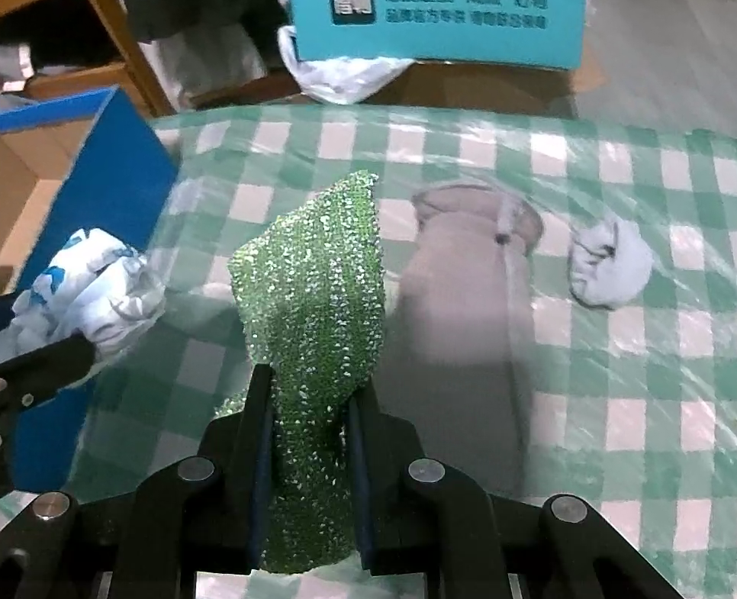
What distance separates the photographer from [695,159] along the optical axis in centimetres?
32.9

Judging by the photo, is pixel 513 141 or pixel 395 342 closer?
pixel 395 342

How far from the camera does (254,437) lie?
0.088 m

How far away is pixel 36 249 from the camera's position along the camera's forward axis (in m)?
0.243

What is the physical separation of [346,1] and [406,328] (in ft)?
1.303

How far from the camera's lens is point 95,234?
16.8 centimetres

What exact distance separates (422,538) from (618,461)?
0.265 m

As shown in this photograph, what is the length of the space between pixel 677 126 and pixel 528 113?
1.711 ft

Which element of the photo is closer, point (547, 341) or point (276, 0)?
point (547, 341)

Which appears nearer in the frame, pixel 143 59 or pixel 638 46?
pixel 143 59

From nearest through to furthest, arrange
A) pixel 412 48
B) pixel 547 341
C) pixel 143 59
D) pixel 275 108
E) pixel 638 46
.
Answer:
pixel 547 341 < pixel 275 108 < pixel 412 48 < pixel 143 59 < pixel 638 46

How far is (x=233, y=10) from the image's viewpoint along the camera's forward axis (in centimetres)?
54.7

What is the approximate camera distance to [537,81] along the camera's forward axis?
534 mm

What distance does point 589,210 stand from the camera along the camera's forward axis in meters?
0.341

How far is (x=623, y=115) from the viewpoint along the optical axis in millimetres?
842

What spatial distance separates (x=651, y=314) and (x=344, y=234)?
28.7 centimetres

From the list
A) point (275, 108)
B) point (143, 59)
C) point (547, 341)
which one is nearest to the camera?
point (547, 341)

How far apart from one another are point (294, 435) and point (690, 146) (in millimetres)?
414

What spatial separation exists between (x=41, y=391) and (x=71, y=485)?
21.0 cm

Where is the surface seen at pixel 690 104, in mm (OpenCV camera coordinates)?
(767, -423, 839)

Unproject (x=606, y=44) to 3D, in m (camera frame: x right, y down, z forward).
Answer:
(0.621, -0.615, 0.948)

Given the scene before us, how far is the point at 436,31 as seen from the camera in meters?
0.474

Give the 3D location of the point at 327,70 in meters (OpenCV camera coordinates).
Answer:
(-0.044, -0.276, 0.520)
